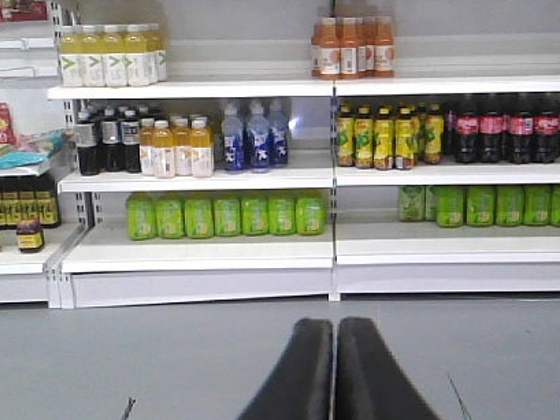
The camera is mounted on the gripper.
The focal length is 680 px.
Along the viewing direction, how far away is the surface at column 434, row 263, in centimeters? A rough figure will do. I'd say 223 centimeters.
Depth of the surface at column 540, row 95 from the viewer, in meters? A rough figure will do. Its depth is about 2.30 meters.
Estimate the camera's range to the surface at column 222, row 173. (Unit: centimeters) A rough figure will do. I'd say 230 centimeters.
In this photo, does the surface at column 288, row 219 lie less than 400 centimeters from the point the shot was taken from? yes
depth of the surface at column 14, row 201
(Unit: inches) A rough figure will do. That's 100 inches.
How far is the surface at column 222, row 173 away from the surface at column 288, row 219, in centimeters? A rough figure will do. Approximately 29 centimeters.
